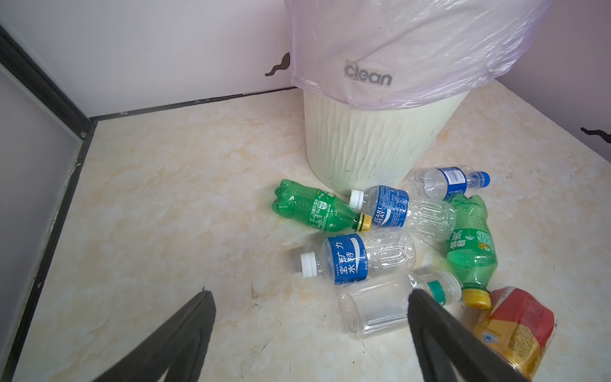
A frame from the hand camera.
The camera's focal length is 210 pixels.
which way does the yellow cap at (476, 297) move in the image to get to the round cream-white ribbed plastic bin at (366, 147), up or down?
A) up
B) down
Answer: A
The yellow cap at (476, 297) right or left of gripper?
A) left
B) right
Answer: B
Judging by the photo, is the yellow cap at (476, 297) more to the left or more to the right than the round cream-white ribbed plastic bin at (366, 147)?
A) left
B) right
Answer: B
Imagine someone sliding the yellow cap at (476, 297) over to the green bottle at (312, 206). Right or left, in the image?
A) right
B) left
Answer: B
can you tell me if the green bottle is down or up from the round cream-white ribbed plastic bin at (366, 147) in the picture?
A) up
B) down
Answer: B
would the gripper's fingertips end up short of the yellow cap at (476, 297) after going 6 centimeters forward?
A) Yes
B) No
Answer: A
